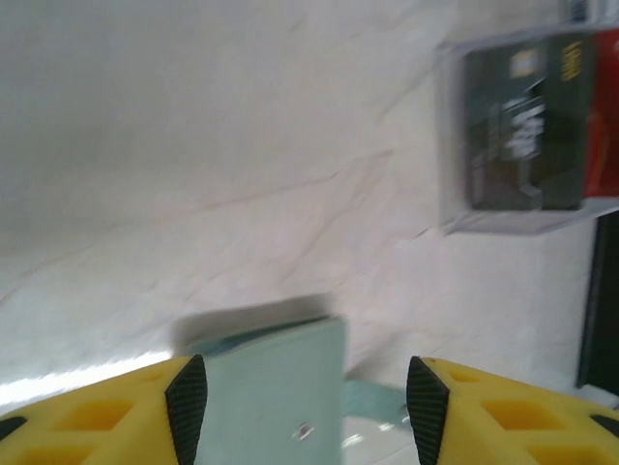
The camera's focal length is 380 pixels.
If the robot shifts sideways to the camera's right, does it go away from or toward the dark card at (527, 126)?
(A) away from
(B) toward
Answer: B
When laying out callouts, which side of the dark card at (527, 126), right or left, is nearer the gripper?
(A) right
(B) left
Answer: B
